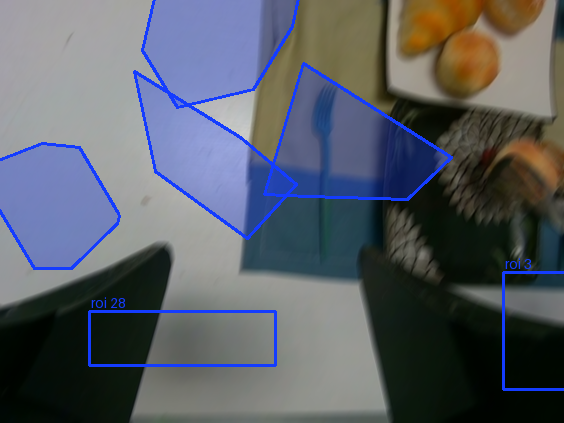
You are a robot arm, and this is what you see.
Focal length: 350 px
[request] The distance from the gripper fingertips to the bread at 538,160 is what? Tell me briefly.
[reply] About 30.1 cm straight-line.
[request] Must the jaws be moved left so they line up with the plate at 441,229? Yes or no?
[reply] No.
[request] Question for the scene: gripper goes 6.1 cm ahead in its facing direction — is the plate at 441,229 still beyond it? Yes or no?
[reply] Yes.
